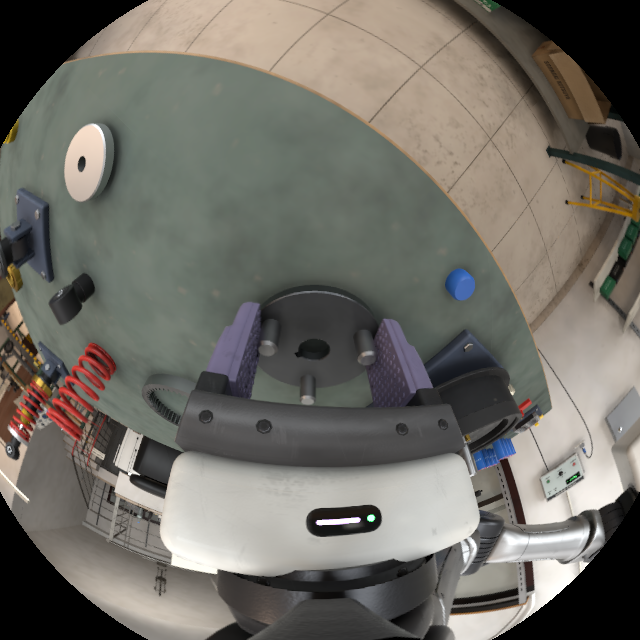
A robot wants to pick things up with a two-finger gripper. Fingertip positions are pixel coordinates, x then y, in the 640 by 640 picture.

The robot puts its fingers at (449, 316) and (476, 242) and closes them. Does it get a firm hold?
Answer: Yes

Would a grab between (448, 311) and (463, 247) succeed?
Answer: Yes

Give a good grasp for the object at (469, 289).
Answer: [[450, 314], [464, 242]]

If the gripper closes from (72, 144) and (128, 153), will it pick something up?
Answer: Yes

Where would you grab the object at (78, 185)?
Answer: [[92, 214], [101, 108]]

